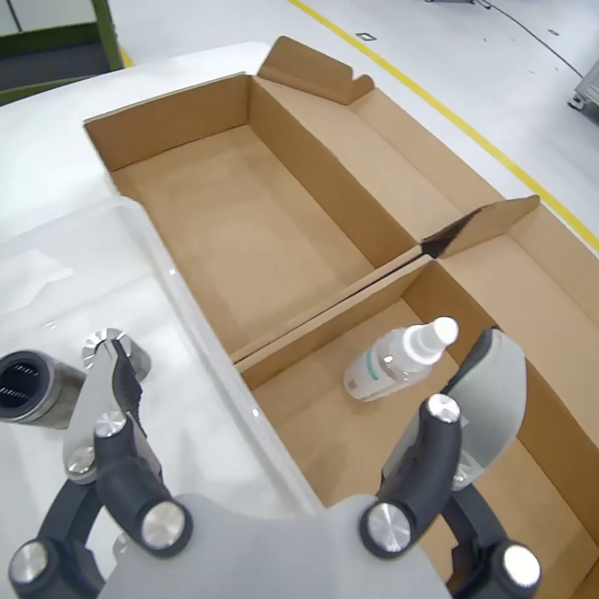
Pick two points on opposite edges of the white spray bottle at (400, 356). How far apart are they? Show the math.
Actual span ≈ 4.0 cm
Endpoints: (390, 331), (412, 384)
Span in pixels = √((412 - 390)² + (384 - 331)²) = 57 px
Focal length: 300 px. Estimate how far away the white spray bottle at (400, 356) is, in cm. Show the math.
Distance = focal length × actual span / span in pixels = 300 × 4.0 / 57 = 21.1 cm
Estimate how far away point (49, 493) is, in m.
0.233
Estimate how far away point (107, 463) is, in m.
0.072
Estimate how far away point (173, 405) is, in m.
0.270
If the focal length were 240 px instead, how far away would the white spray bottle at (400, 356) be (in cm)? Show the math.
Distance = focal length × actual span / span in pixels = 240 × 4.0 / 57 = 16.8 cm
